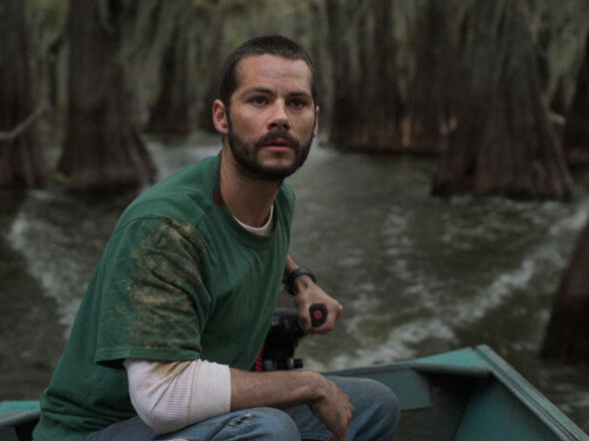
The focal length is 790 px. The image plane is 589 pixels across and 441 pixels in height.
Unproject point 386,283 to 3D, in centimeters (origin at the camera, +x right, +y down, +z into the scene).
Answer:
(103, 70, 889)

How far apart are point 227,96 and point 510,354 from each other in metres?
4.89

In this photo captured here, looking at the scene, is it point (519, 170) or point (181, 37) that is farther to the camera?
point (181, 37)

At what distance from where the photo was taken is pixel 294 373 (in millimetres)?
2101

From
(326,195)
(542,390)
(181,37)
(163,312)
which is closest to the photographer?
(163,312)

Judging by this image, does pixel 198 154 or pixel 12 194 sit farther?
pixel 198 154

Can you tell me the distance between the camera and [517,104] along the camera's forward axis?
46.4 feet

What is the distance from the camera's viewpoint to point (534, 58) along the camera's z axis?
14.0 metres

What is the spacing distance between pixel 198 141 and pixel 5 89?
20838 millimetres

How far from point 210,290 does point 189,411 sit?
1.02 ft

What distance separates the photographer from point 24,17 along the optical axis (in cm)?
1568

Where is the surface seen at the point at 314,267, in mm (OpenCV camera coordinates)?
(238, 558, 9489)

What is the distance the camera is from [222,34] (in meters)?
31.9

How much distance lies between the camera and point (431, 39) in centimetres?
2326

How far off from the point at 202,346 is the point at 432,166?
20580mm

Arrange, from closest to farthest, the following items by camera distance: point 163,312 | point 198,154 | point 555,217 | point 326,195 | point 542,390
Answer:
point 163,312, point 542,390, point 555,217, point 326,195, point 198,154

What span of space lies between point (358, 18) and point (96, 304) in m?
24.3

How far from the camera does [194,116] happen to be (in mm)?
51621

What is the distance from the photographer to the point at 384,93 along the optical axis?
25322 millimetres

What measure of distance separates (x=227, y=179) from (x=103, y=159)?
13.6m

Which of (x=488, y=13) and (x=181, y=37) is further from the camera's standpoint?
(x=181, y=37)

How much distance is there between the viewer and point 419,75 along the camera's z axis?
77.5 ft

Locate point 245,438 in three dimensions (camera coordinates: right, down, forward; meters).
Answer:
(-0.12, 0.53, 1.93)
